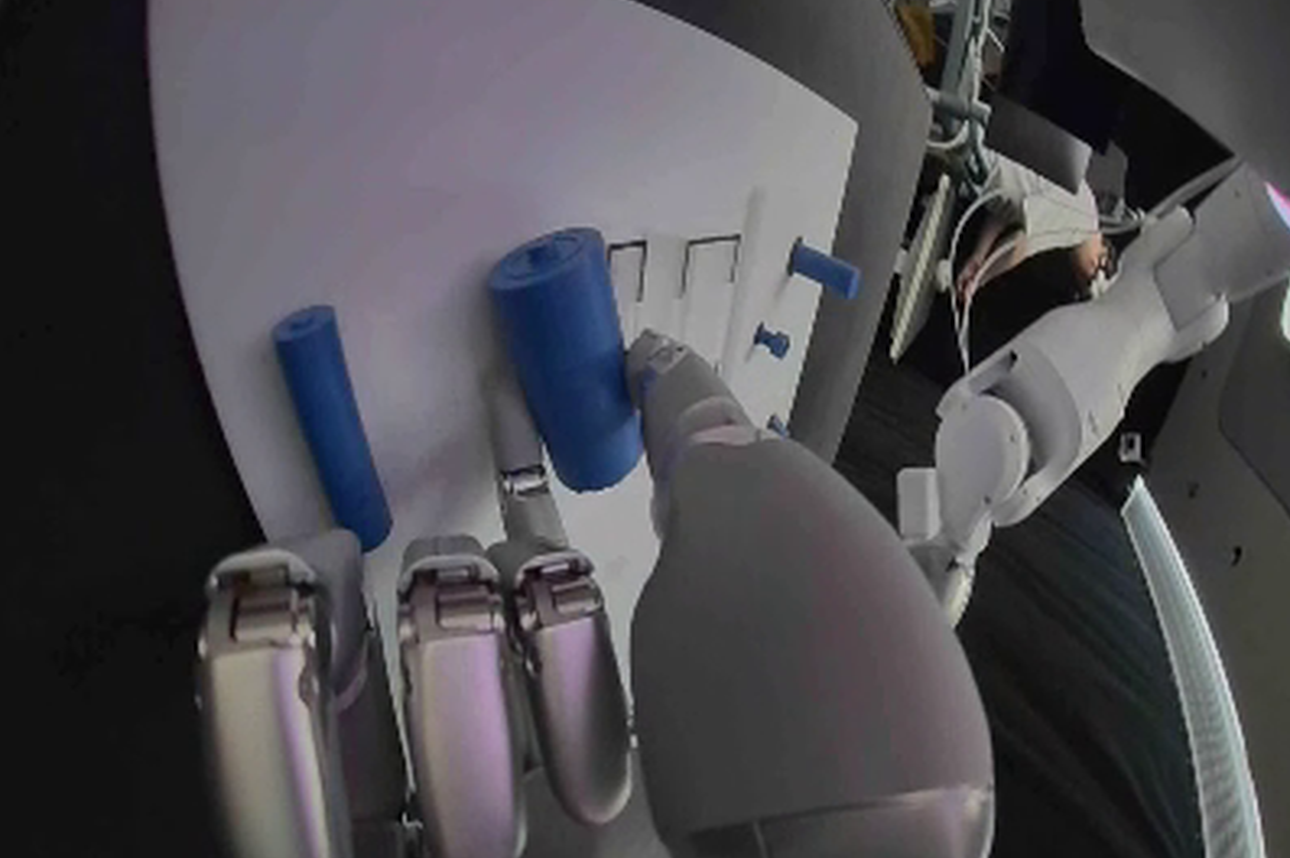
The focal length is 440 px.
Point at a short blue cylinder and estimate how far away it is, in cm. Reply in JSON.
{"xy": [563, 355], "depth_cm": 11.6}
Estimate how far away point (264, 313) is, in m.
0.071
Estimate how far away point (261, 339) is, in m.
0.072
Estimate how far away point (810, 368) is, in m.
0.413
